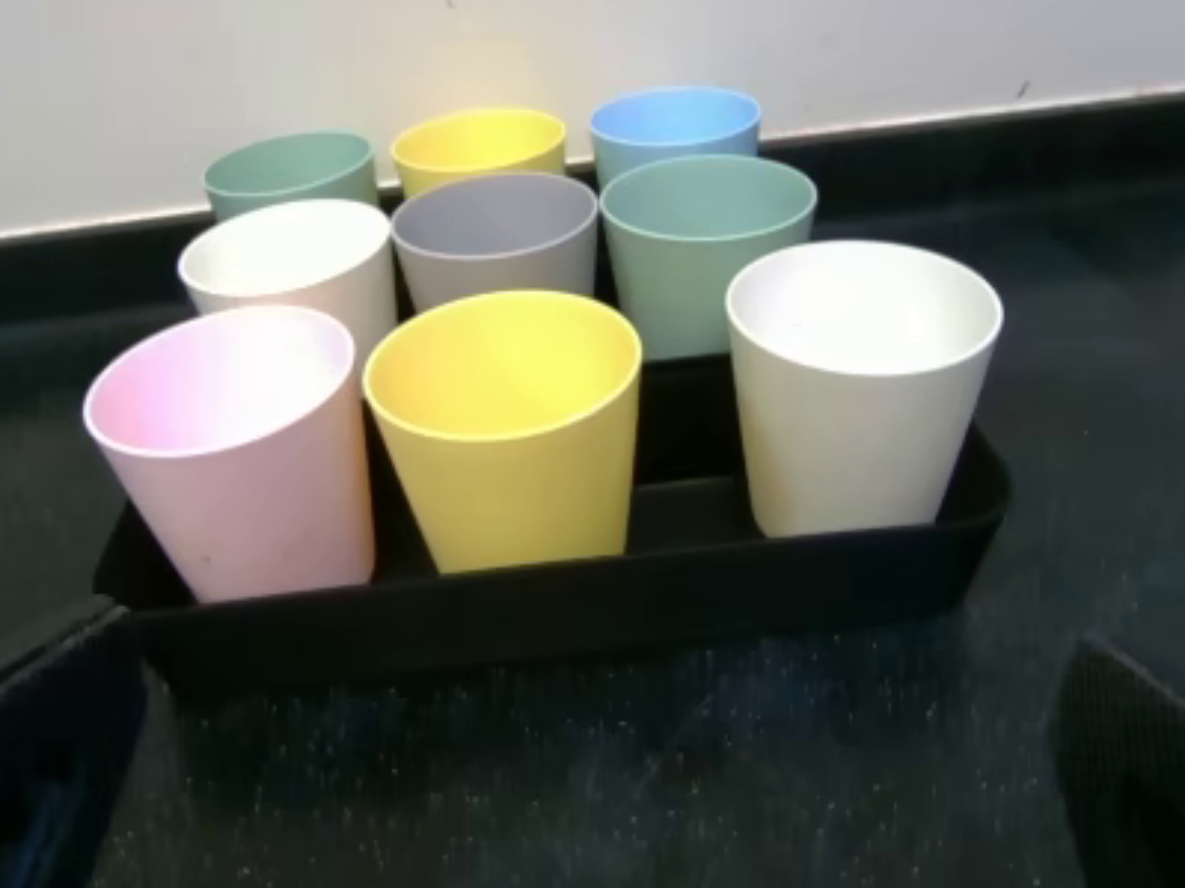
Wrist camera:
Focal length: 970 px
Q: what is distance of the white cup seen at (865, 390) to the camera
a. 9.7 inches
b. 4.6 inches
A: a.
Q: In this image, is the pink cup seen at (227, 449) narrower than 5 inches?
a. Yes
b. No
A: a.
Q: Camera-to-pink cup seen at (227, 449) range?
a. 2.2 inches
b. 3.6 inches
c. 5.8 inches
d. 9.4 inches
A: d.
